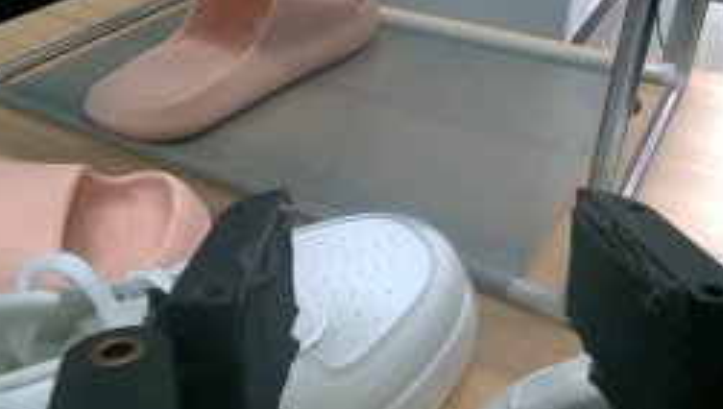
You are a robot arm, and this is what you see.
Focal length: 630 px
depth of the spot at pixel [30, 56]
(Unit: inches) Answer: 20.9
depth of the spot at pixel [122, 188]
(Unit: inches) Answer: 12.6
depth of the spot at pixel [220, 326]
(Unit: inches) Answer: 2.8
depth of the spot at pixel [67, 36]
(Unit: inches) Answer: 22.7
